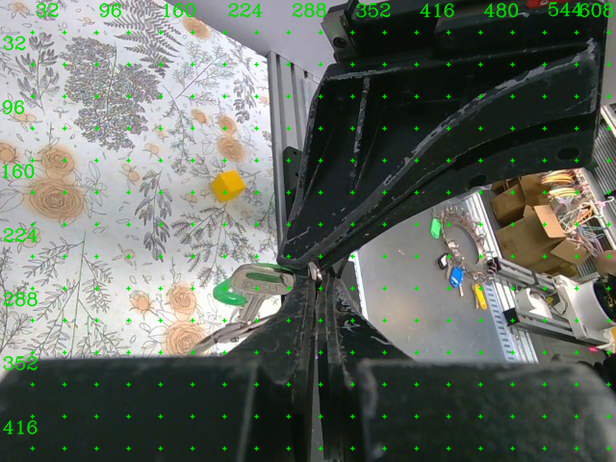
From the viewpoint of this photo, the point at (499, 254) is 882 mm away.
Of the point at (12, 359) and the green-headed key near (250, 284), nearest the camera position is the green-headed key near (250, 284).
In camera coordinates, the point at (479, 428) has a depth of 29 mm.
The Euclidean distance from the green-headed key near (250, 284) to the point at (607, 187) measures 4243 mm.
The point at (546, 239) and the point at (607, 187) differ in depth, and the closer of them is the point at (546, 239).
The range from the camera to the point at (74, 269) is 358 mm.
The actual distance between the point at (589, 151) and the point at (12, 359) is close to 372 mm.
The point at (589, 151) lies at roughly 143 mm from the camera.
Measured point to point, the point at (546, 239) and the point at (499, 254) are 2100 mm apart.
